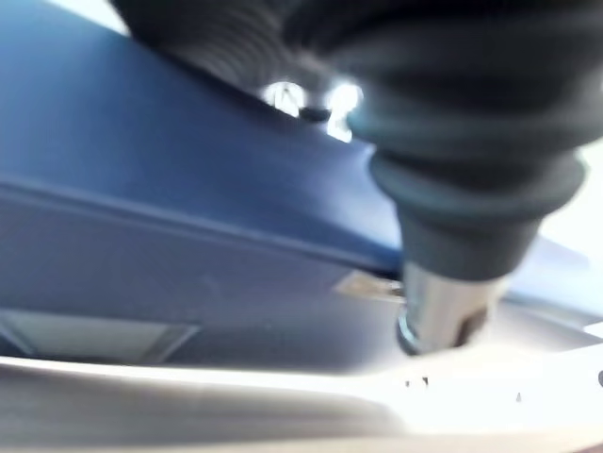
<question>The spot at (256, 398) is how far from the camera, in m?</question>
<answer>The depth is 0.131 m.</answer>
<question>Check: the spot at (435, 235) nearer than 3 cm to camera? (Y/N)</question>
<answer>N</answer>
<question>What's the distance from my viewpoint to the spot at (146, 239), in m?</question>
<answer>Around 0.063 m.</answer>
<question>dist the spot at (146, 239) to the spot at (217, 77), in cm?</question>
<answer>Just about 5.2 cm.</answer>
